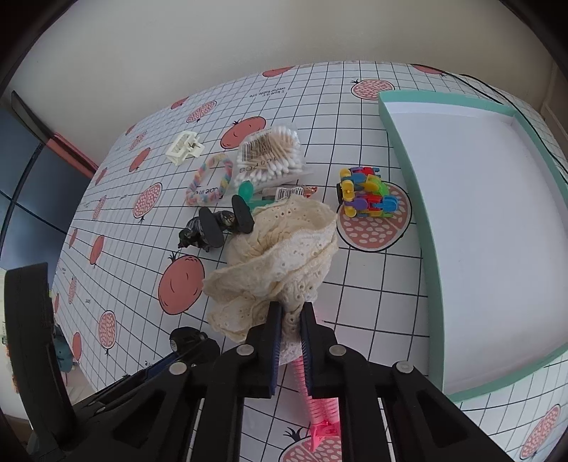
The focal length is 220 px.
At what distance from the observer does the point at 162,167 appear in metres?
0.311

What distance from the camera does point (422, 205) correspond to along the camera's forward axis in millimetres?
131

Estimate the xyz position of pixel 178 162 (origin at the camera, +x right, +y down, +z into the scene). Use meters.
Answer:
(-0.166, -0.133, 0.281)

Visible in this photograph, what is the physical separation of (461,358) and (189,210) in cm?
30.9

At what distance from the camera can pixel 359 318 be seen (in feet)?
0.481

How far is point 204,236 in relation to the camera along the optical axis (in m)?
0.126

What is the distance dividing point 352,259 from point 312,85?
291 millimetres

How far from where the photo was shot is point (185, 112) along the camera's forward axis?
0.382 meters

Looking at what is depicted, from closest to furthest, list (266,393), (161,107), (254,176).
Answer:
1. (266,393)
2. (254,176)
3. (161,107)

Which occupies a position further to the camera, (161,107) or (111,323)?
(161,107)

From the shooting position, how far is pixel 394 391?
5.9 cm

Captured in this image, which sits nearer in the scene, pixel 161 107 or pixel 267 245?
pixel 267 245

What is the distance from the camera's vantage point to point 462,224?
0.453 ft

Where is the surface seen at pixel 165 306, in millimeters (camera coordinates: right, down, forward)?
(-132, 60, 204)

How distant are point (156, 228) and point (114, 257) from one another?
0.117m

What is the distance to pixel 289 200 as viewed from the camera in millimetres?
149

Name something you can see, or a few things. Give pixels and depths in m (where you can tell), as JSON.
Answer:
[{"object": "pink ribbed hair clip", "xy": [321, 409], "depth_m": 0.111}, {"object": "tray", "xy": [431, 249], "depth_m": 0.122}, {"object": "cream lace cloth scrunchie", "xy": [277, 259]}]

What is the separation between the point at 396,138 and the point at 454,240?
0.105m
